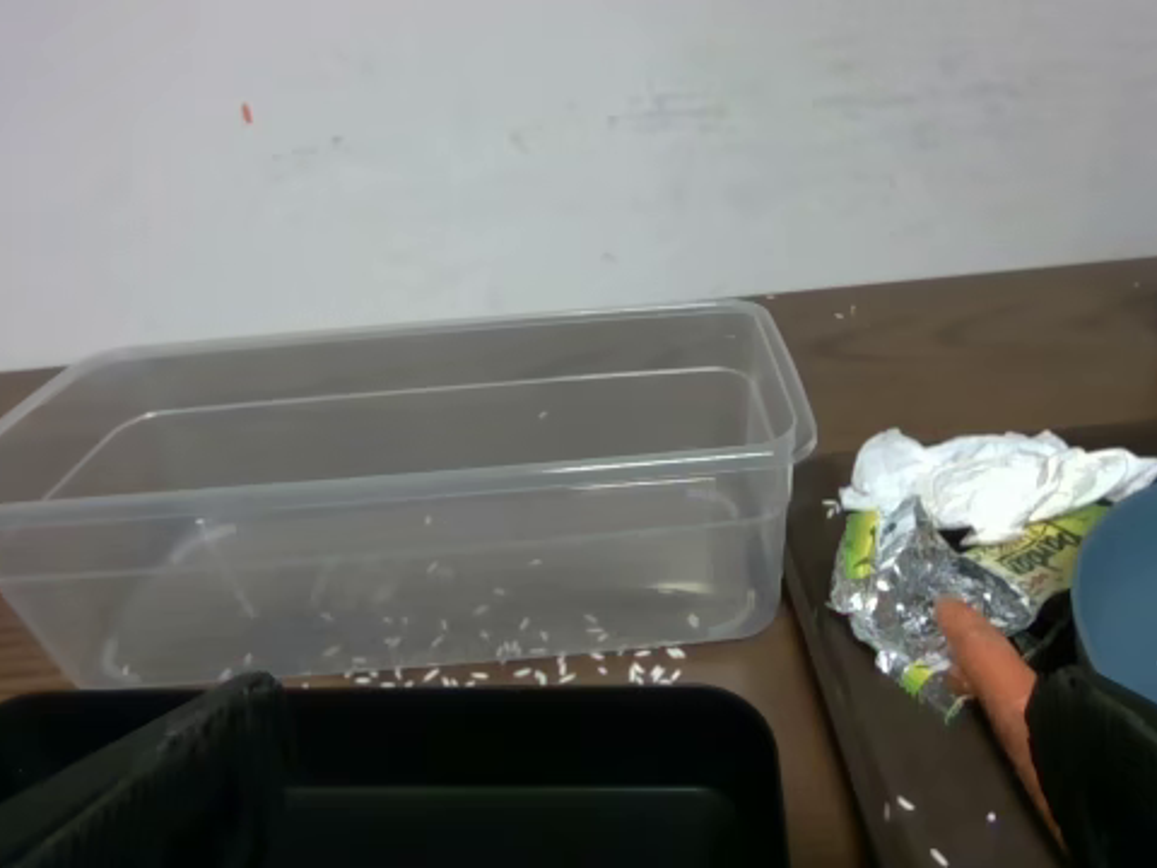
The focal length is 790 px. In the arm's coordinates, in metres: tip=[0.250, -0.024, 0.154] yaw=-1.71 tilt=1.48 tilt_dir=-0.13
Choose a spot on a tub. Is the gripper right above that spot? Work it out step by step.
Tub: pixel (391, 505)
Going straight down, the gripper lands: below the picture
Error right in the picture ≈ -0.096 m
Error up in the picture ≈ 0.149 m
Picture right, in the arm's axes = (cos(yaw), sin(yaw)) = (cos(-1.71), sin(-1.71)) = (-0.139, -0.990)
Picture up, in the arm's axes = (-sin(yaw), cos(yaw)) = (0.990, -0.139)
Move = error right * picture right + error up * picture up = -0.096 * (-0.139, -0.990) + 0.149 * (0.990, -0.139) = (0.161, 0.074) m
Target = tip + move = (0.250, -0.024) + (0.161, 0.074) = (0.411, 0.050) m
Length of the move = sqrt(0.161^2 + 0.074^2) = 0.177 m
Lined up (within 0.02 m)? 0.177 >= 0.02, so no
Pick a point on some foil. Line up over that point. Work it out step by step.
Foil: pixel (905, 591)
Going straight down, the gripper lands: below the picture
Error right in the picture ≈ 0.089 m
Error up in the picture ≈ 0.166 m
Picture right, in the arm's axes = (cos(yaw), sin(yaw)) = (cos(-1.71), sin(-1.71)) = (-0.139, -0.990)
Picture up, in the arm's axes = (-sin(yaw), cos(yaw)) = (0.990, -0.139)
Move = error right * picture right + error up * picture up = 0.089 * (-0.139, -0.990) + 0.166 * (0.990, -0.139) = (0.152, -0.111) m
Target = tip + move = (0.250, -0.024) + (0.152, -0.111) = (0.402, -0.135) m
Length of the move = sqrt(0.152^2 + (-0.111)^2) = 0.188 m
Lined up before moving (within 0.02 m)? 0.188 >= 0.02, so no
